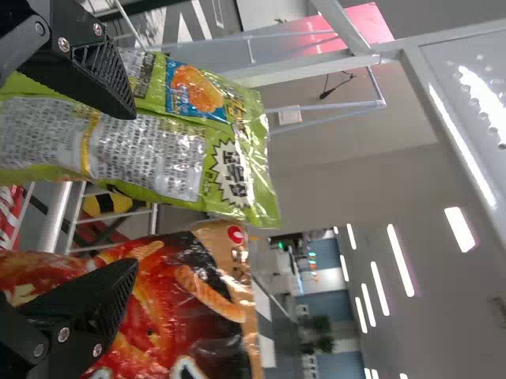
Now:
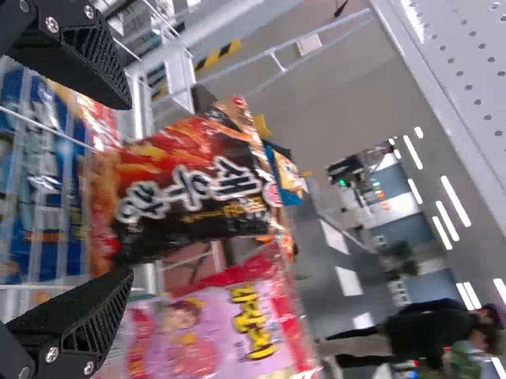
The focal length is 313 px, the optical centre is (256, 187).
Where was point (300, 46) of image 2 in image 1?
[280, 115]
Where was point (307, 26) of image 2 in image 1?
[290, 100]
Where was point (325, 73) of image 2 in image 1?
[299, 149]
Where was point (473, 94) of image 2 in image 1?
out of view
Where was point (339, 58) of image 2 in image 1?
[316, 139]
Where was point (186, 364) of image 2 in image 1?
out of view
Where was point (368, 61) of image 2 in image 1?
[342, 150]
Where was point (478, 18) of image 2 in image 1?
out of view
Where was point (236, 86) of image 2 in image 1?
hidden
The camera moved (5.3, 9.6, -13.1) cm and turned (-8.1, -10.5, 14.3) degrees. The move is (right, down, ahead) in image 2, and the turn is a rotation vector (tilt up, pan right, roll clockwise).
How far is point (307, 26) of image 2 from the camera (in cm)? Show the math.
Same point in image 1: (290, 100)
Lens distortion: small
Corrected for the turn = (290, 100) rotated by (8.1, 10.5, -14.3) degrees = (322, 33)
Disparity in x = 322 − 307 = 15 px
Pixels from centre = 322 − 256 = 66 px
Depth = (focal length × move right − pixels from centre × move ahead) ÷ disparity = (313 × 5.3 − 66 × (-13.1)) ÷ 15 = (1658.9 − (-864.6)) ÷ 15 = 2523.5 ÷ 15 = 168.2 cm
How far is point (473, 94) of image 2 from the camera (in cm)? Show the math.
Same point in image 1: out of view, so can't triangulate
Depth ≈ 26.2 cm
